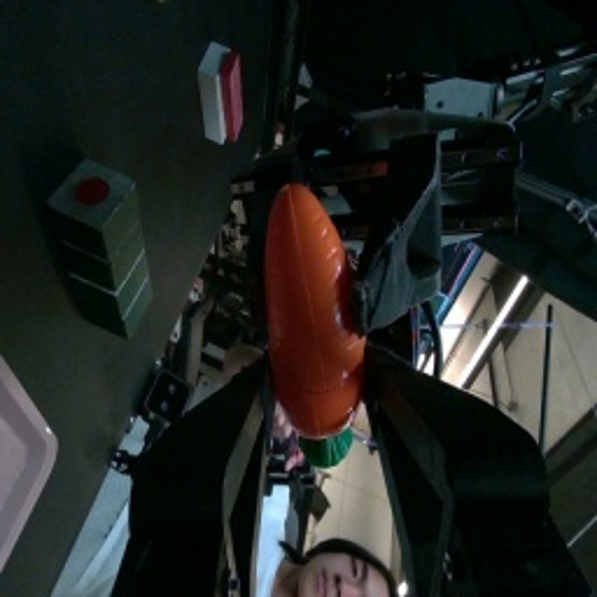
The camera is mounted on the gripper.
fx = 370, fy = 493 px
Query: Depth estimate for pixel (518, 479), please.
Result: 0.070 metres
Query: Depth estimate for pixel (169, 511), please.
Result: 0.070 metres
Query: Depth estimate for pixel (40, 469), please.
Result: 0.261 metres
